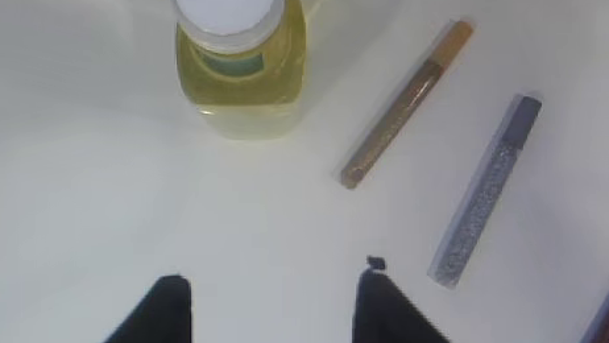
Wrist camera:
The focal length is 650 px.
- Do we move right or left to line up with the bottle at (235,25)?
= left
- What is the remaining forward travel for the fingers to reach the bottle at (235,25) in millimeters? Digits only.
= 125
